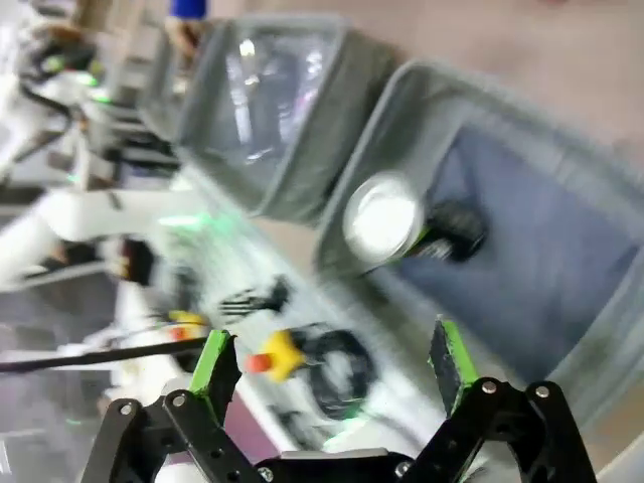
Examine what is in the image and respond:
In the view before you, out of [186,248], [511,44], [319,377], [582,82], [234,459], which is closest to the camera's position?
[234,459]

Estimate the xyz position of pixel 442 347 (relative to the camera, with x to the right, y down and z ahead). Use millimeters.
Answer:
(44, 36, 126)

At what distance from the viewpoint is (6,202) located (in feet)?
14.085

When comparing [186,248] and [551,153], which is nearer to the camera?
[551,153]

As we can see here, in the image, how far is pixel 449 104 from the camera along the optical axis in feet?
1.034

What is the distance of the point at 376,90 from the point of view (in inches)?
14.06

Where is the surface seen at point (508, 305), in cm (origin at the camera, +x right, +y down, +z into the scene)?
(16.5, 5.0, 29.7)

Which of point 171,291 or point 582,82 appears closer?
point 582,82

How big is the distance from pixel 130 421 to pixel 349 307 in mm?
257

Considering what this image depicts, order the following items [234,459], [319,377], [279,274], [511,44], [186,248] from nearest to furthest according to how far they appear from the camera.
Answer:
[234,459] < [511,44] < [319,377] < [279,274] < [186,248]

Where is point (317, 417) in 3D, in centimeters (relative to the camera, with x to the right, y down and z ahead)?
(-1.0, 31.2, 63.7)

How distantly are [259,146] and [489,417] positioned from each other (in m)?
0.510

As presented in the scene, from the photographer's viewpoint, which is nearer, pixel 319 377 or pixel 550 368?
pixel 550 368

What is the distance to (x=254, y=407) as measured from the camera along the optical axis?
0.705m

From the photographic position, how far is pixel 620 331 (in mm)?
207

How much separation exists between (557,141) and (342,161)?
20.9cm

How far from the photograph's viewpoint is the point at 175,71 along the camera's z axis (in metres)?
0.758

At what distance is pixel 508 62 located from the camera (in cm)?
28.5

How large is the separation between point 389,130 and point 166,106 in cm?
67.9

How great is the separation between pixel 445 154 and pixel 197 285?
789mm

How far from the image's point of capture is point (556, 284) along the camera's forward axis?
10.44 inches

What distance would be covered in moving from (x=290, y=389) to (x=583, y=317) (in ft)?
1.890

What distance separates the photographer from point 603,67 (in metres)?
0.222
